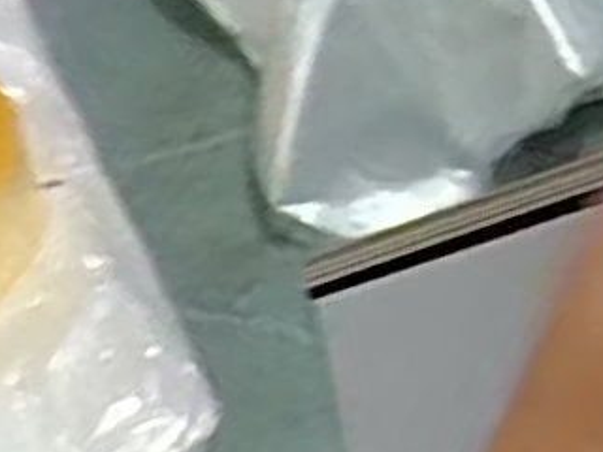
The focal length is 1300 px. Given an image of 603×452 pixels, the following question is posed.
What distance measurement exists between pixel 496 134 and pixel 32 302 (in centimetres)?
21.7

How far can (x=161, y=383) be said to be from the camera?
0.554 metres

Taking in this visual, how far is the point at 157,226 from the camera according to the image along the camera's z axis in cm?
62.3

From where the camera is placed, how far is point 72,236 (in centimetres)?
61.6

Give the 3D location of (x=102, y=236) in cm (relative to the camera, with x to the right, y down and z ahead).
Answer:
(-9.1, 0.4, 61.8)

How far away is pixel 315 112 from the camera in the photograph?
0.591 meters

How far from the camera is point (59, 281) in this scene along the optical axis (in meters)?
0.591

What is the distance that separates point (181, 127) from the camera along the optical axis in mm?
664

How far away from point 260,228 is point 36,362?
116 mm

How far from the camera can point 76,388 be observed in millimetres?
553

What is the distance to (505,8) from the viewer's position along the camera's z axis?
56.0 cm

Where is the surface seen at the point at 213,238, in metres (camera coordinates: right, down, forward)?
(-0.040, 0.005, 0.615)

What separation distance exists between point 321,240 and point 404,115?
0.223ft

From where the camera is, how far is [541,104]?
1.911 ft

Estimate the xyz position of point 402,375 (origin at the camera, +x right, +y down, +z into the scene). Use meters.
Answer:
(0.029, 0.043, 0.378)
